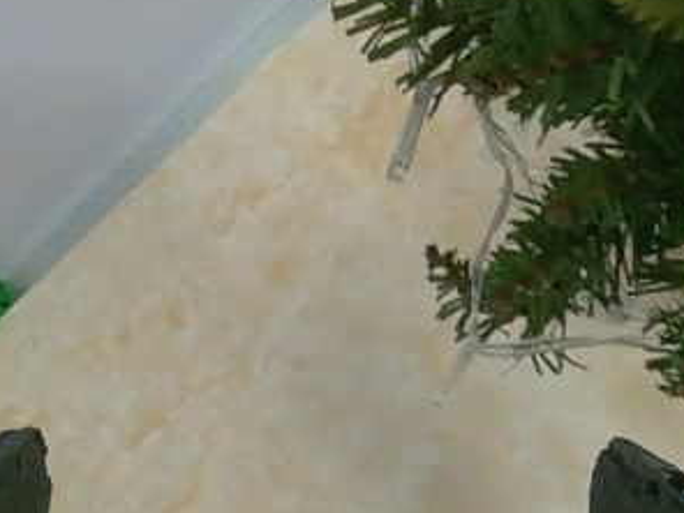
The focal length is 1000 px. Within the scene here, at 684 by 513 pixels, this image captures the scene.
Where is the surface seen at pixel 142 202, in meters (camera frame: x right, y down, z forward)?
(-0.128, -0.034, 0.635)

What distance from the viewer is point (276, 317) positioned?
1.889ft

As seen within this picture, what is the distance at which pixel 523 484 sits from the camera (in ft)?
1.629

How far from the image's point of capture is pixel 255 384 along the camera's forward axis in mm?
569

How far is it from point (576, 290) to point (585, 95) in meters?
0.052

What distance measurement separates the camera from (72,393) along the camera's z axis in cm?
61.4

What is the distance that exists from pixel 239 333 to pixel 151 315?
0.209ft

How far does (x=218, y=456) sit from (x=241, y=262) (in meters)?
0.116

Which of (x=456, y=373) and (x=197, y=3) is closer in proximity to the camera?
(x=456, y=373)

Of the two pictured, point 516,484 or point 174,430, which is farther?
point 174,430

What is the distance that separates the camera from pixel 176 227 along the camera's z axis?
0.620 m

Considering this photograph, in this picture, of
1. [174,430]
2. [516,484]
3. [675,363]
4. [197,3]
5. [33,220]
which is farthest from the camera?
[33,220]

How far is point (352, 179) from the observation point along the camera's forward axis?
584mm

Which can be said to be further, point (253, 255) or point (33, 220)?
point (33, 220)

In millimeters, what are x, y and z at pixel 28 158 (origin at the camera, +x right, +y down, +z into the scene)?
(-196, -60, 622)

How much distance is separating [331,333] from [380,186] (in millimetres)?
89

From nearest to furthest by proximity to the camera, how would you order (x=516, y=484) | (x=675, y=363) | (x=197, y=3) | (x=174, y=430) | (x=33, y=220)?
1. (x=675, y=363)
2. (x=516, y=484)
3. (x=174, y=430)
4. (x=197, y=3)
5. (x=33, y=220)

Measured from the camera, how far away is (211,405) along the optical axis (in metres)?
0.575

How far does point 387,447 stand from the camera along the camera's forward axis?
528 mm

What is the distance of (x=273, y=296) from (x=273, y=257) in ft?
0.079

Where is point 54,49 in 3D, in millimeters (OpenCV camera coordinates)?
(-166, -118, 578)

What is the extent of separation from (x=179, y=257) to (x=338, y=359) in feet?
0.419

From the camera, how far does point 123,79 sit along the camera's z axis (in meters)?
0.624
